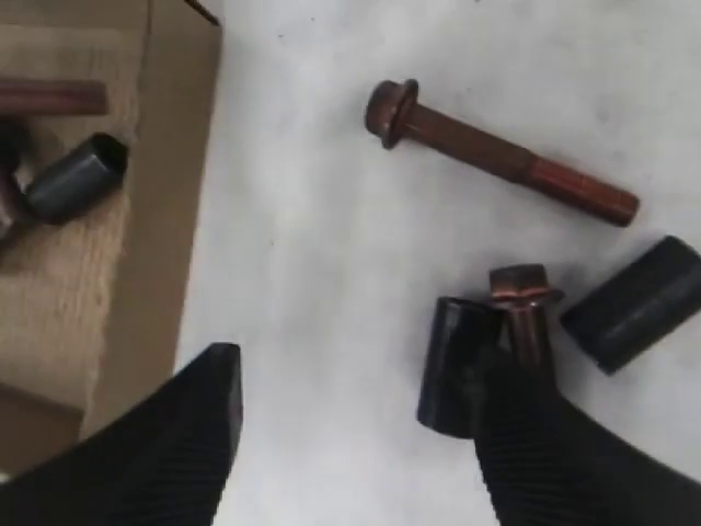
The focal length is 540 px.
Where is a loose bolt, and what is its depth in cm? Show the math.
Pixel: (497, 153)
Edges: (370, 99), (609, 223)
Size in the image = sqrt((609 - 370)^2 + (223 - 99)^2) = 269 px
Actual size: about 7.2 cm
Depth = focal length * actual size / size in the image = 540 * 7.2 / 269 = 14.5 cm
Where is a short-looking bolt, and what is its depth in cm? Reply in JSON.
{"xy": [524, 287], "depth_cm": 13.9}
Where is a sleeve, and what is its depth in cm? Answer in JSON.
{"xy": [456, 363], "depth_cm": 14.1}
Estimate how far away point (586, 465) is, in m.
0.073
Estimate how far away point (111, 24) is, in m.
0.192
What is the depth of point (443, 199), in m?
0.160
